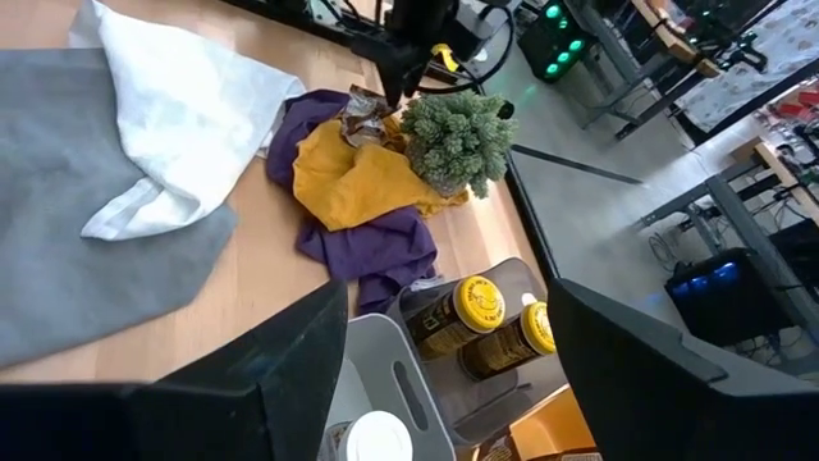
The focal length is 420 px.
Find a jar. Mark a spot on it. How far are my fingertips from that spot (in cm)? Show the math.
Where the fingertips would meet: at (445, 300), depth ≈ 10.9 cm
Jar: at (462, 315), depth ≈ 36.0 cm
Forward = object depth - fingertip depth = 36.0 - 10.9 = 25.1 cm
Right of the fingertips ≈ 3.9 cm
Down from the fingertips ≈ 5.6 cm
Straight-line distance = √(forward² + right² + down²) = √(25.1² + 3.9² + 5.6²) = 26.0 cm
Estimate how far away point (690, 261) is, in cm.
356.2
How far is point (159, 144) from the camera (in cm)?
39.0
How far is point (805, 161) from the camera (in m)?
2.888
